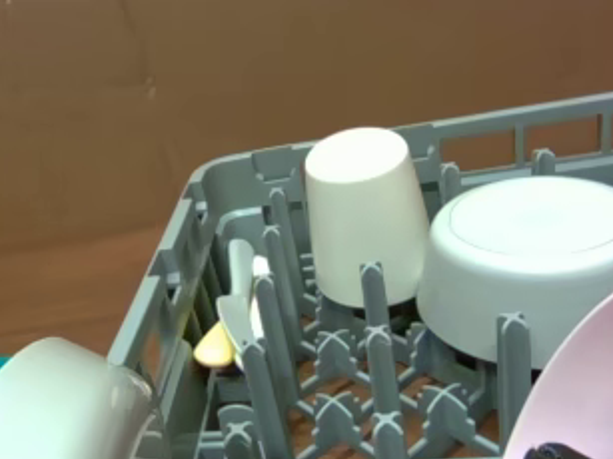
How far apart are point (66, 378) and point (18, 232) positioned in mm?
592

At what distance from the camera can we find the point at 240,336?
335 millimetres

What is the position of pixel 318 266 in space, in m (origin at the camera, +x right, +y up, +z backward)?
(0.005, -0.021, -0.381)

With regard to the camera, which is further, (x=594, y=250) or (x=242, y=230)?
(x=242, y=230)

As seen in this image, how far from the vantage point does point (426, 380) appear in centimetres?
36.0

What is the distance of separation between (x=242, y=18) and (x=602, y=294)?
38.8cm

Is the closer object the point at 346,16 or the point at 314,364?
the point at 314,364

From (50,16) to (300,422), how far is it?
1.390ft

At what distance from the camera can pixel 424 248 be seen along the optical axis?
1.211ft

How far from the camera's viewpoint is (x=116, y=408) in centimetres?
11.4

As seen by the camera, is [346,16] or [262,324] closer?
[262,324]

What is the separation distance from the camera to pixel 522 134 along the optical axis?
1.461ft

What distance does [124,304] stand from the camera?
50.6 centimetres

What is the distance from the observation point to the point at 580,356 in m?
0.162

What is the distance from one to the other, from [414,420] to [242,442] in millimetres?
142

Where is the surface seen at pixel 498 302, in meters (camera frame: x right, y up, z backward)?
(0.082, -0.032, -0.298)

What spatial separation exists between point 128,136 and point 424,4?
0.287m

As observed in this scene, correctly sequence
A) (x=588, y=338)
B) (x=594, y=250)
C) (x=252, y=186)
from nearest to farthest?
(x=588, y=338) < (x=594, y=250) < (x=252, y=186)

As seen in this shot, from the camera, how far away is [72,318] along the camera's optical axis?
499 millimetres

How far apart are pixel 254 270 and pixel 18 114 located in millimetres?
321

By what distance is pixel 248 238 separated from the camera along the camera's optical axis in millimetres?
472

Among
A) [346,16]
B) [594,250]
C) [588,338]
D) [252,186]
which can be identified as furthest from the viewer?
[346,16]

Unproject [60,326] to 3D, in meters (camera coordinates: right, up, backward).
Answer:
(-0.195, -0.077, -0.493)
